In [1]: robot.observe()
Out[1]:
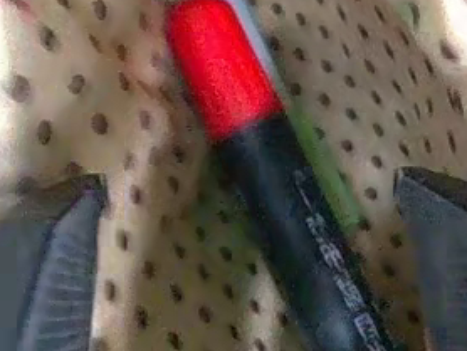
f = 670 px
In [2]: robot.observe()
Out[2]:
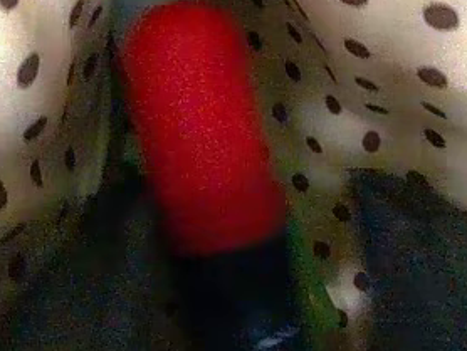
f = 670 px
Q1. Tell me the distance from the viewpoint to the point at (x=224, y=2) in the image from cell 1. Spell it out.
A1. six inches

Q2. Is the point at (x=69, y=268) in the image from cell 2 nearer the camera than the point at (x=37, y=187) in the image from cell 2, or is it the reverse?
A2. the point at (x=69, y=268) in the image from cell 2

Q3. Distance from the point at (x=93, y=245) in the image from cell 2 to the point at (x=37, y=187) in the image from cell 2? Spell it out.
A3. one inch

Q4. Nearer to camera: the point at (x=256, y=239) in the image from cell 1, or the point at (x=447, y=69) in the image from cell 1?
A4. the point at (x=447, y=69) in the image from cell 1

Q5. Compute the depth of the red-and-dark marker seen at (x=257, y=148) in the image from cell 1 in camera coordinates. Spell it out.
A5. five inches

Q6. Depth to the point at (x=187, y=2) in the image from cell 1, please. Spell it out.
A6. six inches

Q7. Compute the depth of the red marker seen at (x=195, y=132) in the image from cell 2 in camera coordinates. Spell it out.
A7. three inches

